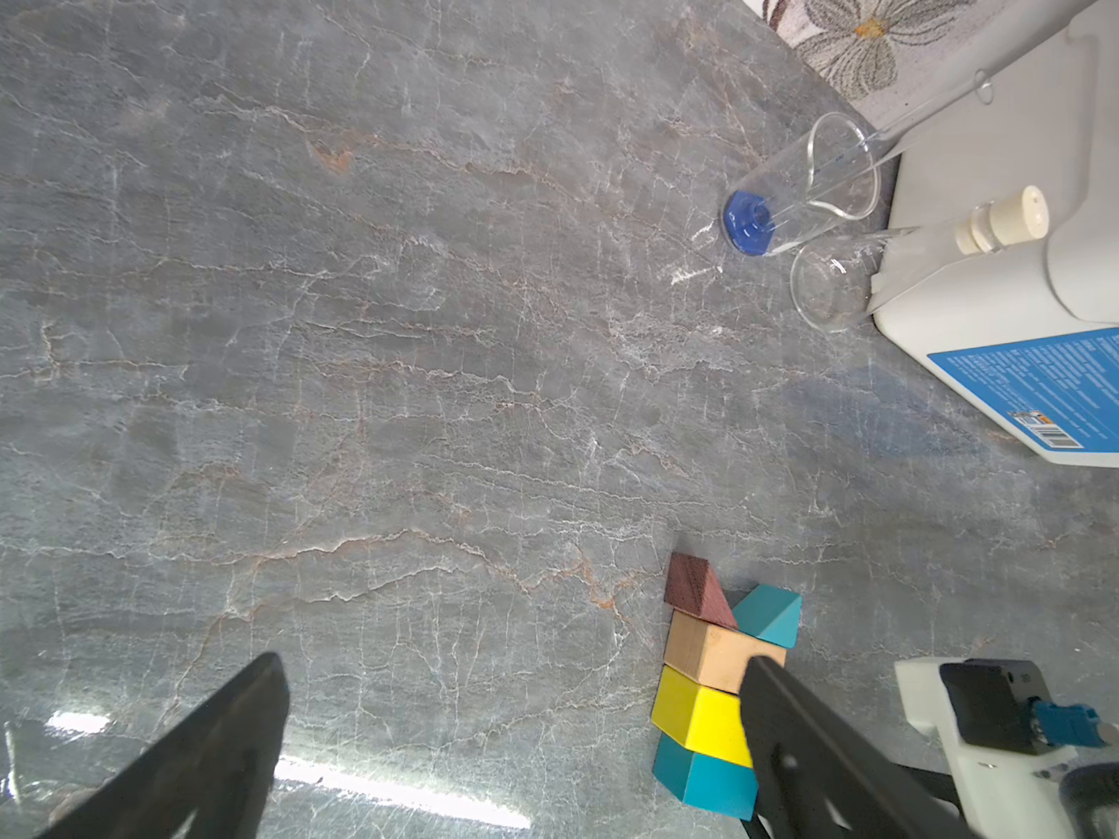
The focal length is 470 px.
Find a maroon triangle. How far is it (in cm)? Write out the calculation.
Pixel: (694, 592)
Edge pixels: (697, 617), (711, 569)
Size in pixels = √((711 - 697)² + (617 - 569)²) = 50 px
Real size ≈ 2.5 cm
Depth = focal length · real size / size in pixels = 470 · 2.5 / 50 = 23.5 cm
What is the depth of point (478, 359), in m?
0.246
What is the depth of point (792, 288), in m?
0.337
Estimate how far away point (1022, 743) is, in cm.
19.8
